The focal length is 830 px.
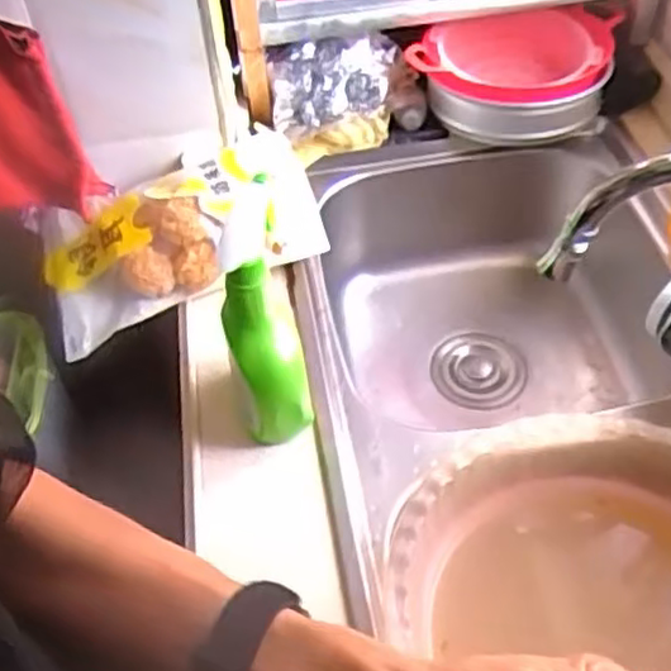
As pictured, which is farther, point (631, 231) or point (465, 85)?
point (631, 231)

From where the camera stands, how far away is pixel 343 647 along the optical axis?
328 mm

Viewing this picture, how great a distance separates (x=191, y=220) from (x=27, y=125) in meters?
0.187

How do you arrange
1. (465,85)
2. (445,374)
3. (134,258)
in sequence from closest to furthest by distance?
(134,258)
(465,85)
(445,374)

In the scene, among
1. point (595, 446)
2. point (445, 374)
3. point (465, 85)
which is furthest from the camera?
point (445, 374)

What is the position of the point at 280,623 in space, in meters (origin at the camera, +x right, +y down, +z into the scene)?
(-0.023, 0.117, 0.343)

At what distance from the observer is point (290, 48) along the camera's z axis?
95.7 centimetres

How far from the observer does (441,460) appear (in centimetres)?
71.0

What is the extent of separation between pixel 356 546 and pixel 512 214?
1.808 feet

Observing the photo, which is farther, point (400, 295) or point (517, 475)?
point (400, 295)

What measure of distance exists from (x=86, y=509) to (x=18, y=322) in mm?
591

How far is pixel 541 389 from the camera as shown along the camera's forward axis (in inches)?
40.72

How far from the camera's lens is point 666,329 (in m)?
0.723

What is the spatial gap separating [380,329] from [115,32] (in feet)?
1.595

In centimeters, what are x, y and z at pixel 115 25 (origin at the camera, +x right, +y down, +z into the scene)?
(-21.8, -30.7, 79.4)

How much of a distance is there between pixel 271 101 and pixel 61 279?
32.2 centimetres

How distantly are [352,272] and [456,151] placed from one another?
203 mm

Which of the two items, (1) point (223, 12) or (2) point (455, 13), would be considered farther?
(2) point (455, 13)

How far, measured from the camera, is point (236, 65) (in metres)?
0.892

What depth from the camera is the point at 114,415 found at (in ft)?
3.390

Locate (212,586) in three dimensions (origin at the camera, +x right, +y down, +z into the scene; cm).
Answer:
(-5.3, 10.7, 35.7)

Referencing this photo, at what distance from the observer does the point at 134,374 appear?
3.437 ft

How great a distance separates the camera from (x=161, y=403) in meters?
1.044
